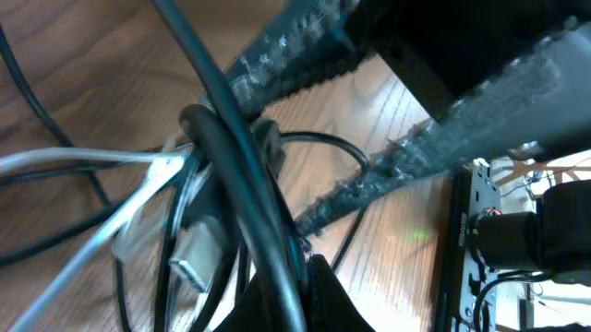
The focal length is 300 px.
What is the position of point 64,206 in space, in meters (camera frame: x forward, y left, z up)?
(0.179, 0.141, -0.024)

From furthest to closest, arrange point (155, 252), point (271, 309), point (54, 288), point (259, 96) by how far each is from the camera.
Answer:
point (155, 252)
point (54, 288)
point (259, 96)
point (271, 309)

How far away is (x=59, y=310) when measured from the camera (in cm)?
16.6

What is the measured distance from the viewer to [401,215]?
344mm

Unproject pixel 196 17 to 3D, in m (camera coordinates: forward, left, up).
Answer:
(0.262, 0.089, 0.131)

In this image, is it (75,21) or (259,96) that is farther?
(75,21)

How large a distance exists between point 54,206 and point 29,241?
22 mm

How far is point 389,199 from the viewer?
0.339 metres

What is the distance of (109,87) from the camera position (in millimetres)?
209

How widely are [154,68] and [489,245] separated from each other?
380 millimetres

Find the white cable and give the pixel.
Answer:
(100, 237)

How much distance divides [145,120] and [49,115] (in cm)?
5.5

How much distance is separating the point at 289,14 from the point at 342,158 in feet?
0.808

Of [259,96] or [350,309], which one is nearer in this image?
[350,309]

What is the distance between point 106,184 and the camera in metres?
0.194

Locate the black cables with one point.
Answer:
(235,175)

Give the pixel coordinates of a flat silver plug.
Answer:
[189,264]

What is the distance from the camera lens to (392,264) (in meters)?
0.316

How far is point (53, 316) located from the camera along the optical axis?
16.4 cm

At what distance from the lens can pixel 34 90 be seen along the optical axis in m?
0.185
